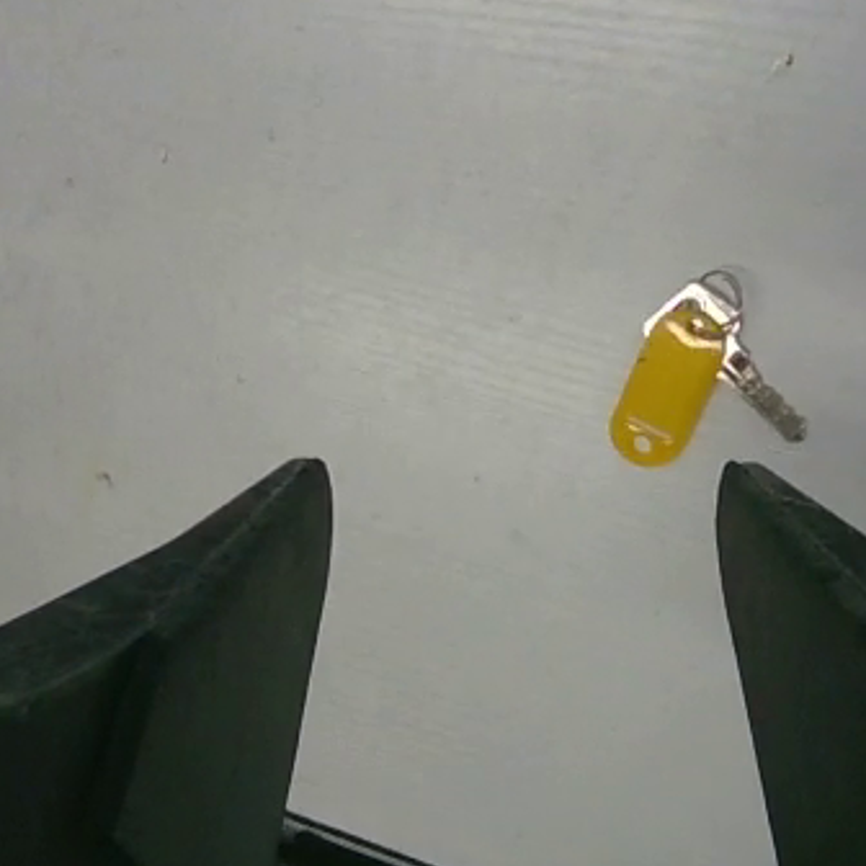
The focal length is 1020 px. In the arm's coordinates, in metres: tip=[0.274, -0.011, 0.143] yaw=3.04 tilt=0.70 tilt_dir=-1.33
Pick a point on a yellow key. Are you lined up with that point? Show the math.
Yellow key: pixel (676, 372)
Going straight down, the gripper lands at: (668, 310)
Offset right in the picture ≈ 0.003 m
Offset up in the picture ≈ -0.017 m
Picture right, in the arm's axes = (cos(yaw), sin(yaw)) = (cos(3.04), sin(3.04)) = (-0.995, 0.101)
Picture up, in the arm's axes = (-sin(yaw), cos(yaw)) = (-0.101, -0.995)
Move = offset right · picture right + offset up · picture up = 0.003 · (-0.995, 0.101) + (-0.017) · (-0.101, -0.995) = (-0.001, 0.017) m
Goal = tip + move = (0.274, -0.011) + (-0.001, 0.017) = (0.273, 0.006) m
Distance to move = √((-0.001)² + 0.017²) = 0.017 m
Lined up (within 0.02 m)? 0.017 < 0.02, so yes
